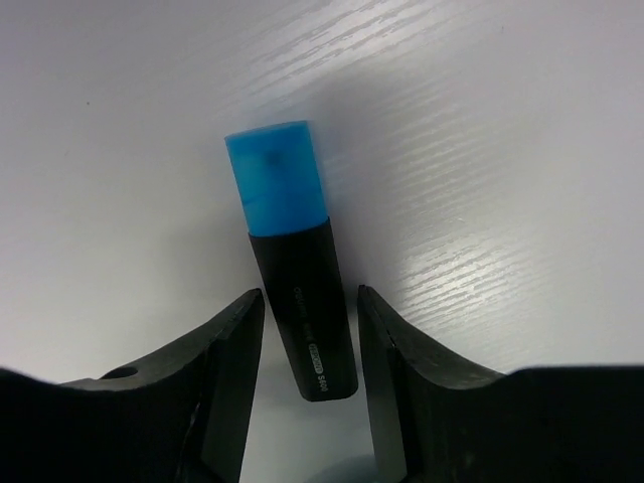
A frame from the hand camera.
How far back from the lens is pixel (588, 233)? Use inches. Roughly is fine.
Pixel (588, 233) sits about 5 in away.

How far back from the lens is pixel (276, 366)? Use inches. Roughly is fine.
Pixel (276, 366) sits about 7 in away.

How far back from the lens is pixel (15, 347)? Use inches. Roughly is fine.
Pixel (15, 347) sits about 7 in away.

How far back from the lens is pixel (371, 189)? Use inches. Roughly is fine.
Pixel (371, 189) sits about 5 in away.

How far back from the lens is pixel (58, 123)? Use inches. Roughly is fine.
Pixel (58, 123) sits about 5 in away.

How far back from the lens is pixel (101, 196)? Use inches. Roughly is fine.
Pixel (101, 196) sits about 6 in away.

